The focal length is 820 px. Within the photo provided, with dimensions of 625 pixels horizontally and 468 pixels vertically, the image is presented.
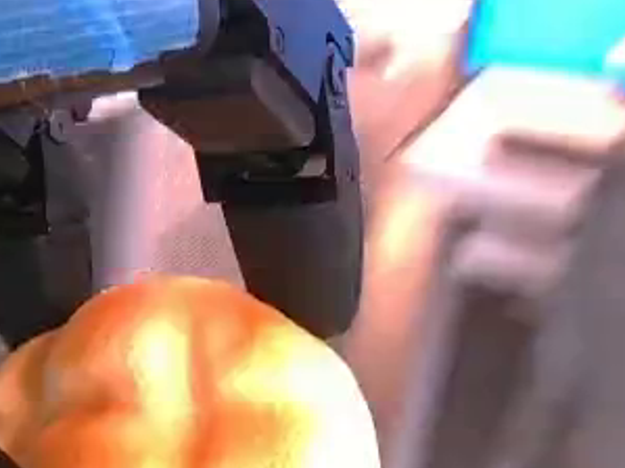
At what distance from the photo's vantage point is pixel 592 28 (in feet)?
3.93

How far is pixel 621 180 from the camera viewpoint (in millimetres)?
851

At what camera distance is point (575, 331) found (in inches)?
36.84

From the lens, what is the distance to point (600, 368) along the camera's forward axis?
94.0cm

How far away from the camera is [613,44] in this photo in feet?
3.94
